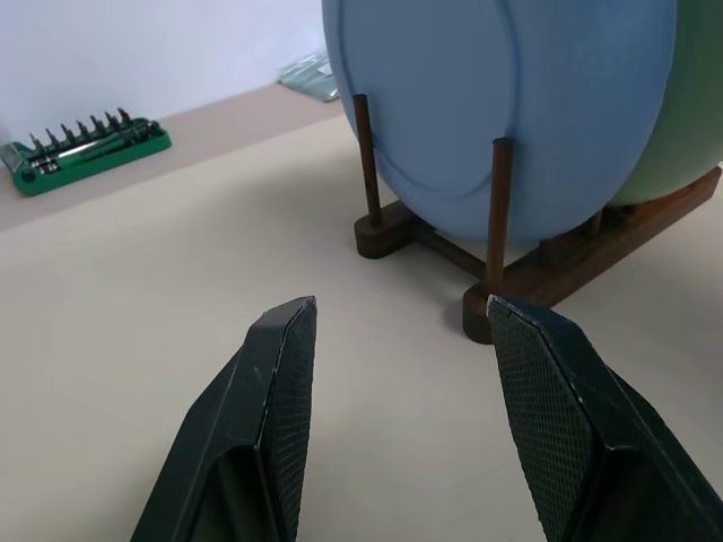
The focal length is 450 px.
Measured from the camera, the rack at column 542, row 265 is 23 centimeters away.
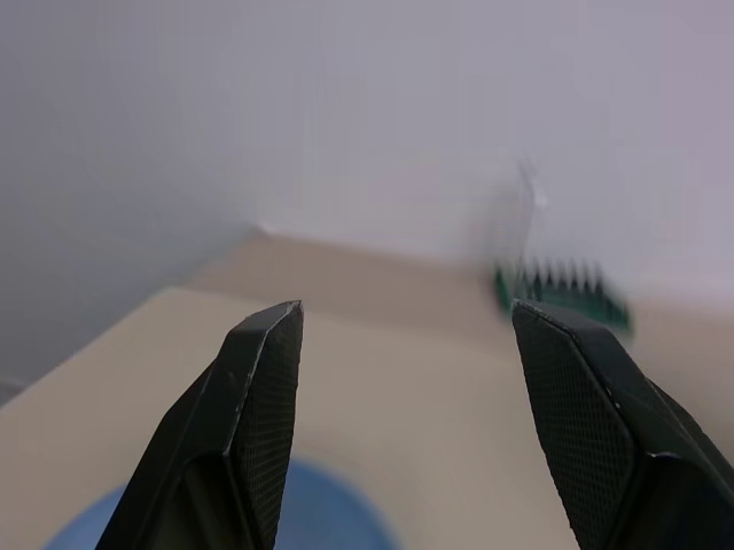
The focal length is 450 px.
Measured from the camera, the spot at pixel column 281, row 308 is 9 centimeters away.
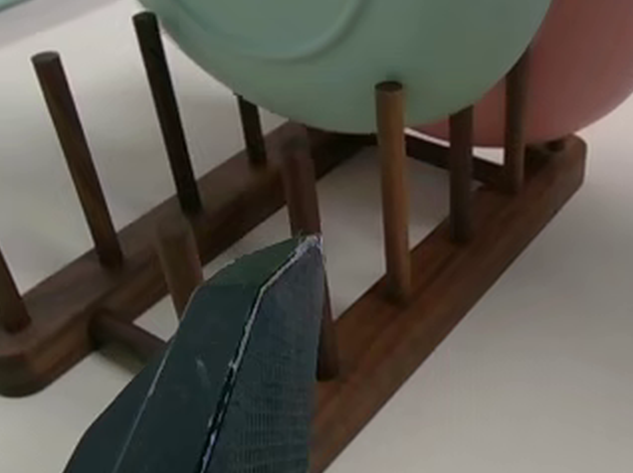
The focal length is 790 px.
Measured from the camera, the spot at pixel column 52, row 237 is 33 centimeters away.
